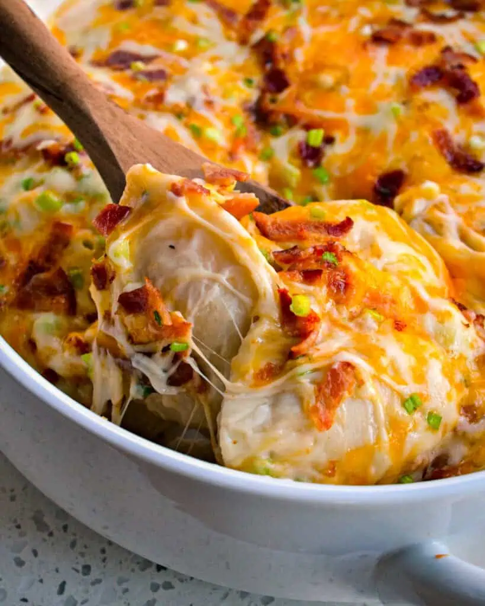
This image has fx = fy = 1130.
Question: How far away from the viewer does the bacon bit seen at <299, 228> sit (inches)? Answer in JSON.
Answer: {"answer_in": 12.8}

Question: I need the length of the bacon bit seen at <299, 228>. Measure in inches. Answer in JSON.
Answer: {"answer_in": 1.1}

